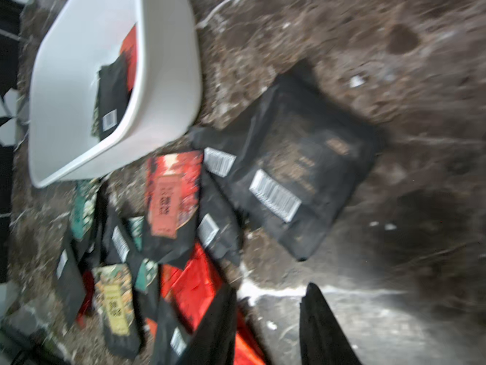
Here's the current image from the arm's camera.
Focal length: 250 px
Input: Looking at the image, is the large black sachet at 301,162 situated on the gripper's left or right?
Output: right
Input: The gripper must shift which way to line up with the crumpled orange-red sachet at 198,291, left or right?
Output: left
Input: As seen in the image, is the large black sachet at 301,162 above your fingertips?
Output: yes
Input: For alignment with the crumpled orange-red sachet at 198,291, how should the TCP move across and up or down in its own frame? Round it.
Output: left 5 cm and down 8 cm
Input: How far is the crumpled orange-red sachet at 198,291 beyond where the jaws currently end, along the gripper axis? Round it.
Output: 6 cm
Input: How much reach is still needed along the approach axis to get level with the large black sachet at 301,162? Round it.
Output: 7 cm
